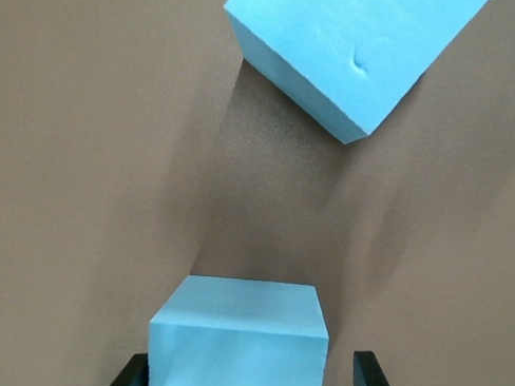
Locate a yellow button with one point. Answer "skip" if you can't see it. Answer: skip
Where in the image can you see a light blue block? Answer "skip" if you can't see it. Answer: column 233, row 378
